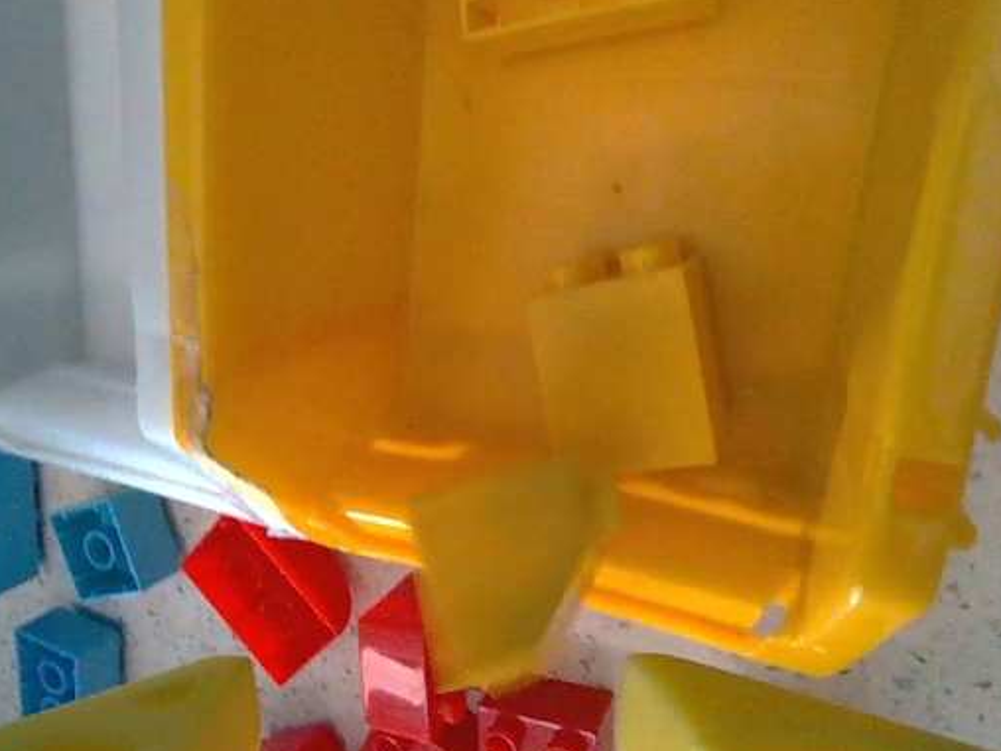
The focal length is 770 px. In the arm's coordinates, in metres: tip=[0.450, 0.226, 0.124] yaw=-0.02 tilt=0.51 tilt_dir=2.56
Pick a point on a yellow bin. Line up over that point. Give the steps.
Yellow bin: pixel (306, 221)
Spot straight below the gripper: (621, 468)
Error right in the picture ≈ -0.053 m
Error up in the picture ≈ 0.059 m
Picture right, in the arm's axes = (cos(yaw), sin(yaw)) = (cos(-0.02), sin(-0.02)) = (1.000, -0.020)
Picture up, in the arm's axes = (-sin(yaw), cos(yaw)) = (0.020, 1.000)
Move = error right × picture right + error up × picture up = -0.053 × (1.000, -0.020) + 0.059 × (0.020, 1.000) = (-0.052, 0.060) m
New position = tip + move = (0.450, 0.226) + (-0.052, 0.060) = (0.398, 0.286) m
Length of the move = √((-0.052)² + 0.060²) = 0.079 m
Already lined up (within 0.02 m)? 0.079 ≥ 0.02, so no
